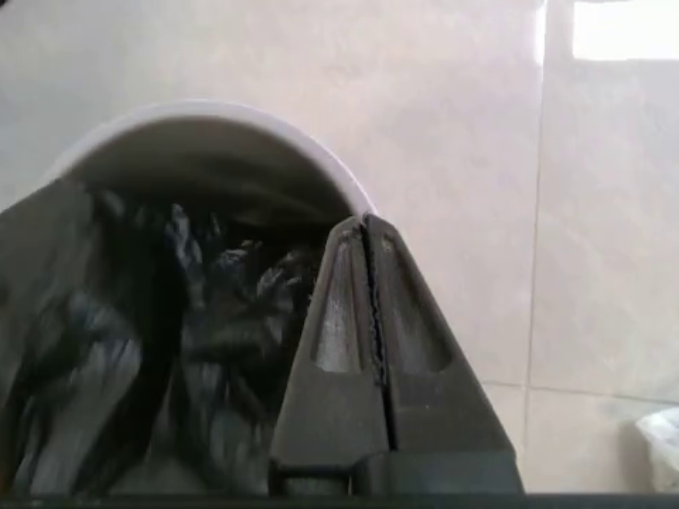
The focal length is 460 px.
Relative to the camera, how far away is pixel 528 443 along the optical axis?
1.500 ft

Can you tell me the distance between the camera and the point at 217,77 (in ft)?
1.833

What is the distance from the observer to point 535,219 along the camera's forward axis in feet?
1.574

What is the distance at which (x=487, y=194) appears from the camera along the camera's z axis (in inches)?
19.31

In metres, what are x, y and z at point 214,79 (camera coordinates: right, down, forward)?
(-0.153, -0.214, 0.559)

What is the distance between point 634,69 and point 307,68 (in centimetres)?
35.1

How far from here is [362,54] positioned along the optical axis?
529 millimetres

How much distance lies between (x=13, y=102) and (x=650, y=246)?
764 mm

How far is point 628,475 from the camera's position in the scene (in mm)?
441

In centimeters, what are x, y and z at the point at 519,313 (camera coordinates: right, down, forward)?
(18.4, 5.9, 47.2)

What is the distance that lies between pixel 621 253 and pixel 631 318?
2.55 inches

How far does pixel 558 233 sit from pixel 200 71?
45.4cm

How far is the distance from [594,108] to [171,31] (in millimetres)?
497

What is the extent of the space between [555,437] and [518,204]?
236 millimetres

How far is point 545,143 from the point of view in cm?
48.7

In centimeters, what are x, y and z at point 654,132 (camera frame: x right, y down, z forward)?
(32.2, -12.5, 47.2)

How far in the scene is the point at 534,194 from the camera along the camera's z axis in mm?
483

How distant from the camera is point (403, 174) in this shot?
19.96 inches
